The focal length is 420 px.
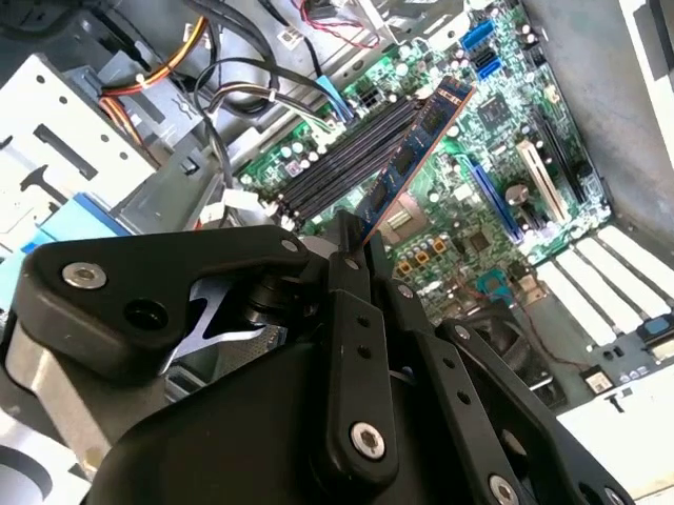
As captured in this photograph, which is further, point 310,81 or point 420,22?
point 310,81

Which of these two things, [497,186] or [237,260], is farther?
[497,186]

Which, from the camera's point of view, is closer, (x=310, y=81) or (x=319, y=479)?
(x=319, y=479)

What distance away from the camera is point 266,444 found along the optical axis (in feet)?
0.21

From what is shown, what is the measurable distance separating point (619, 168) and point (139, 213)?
340 mm

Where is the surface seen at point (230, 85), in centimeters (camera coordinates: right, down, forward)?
(-6.8, -10.7, 26.6)

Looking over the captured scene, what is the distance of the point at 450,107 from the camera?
129 millimetres

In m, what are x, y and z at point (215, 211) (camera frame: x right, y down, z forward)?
(-0.097, -0.032, 0.333)

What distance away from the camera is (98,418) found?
0.06 m

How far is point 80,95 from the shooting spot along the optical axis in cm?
17.4

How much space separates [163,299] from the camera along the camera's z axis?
74 mm

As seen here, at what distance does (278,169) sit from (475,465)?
30.2 centimetres

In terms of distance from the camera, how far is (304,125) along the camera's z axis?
1.066ft

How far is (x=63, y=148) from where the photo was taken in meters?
0.18

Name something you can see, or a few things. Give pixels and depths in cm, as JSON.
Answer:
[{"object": "ram", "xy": [416, 147], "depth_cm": 13.8}]

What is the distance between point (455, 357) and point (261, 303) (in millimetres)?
48

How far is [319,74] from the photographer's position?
0.30 metres
